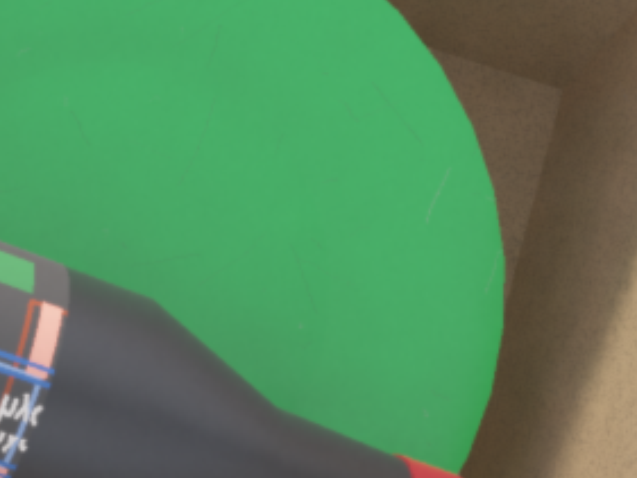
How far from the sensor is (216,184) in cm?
36.1

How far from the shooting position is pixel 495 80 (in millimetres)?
495

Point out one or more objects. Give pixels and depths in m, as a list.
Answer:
- plate [164, 175]: 0.357 m

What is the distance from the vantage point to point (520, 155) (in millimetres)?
489

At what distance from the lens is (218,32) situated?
1.178 ft

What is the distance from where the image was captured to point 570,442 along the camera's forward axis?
353 mm

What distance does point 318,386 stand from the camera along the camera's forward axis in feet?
1.189

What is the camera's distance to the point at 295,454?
1.017 ft

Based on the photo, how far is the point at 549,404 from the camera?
382mm
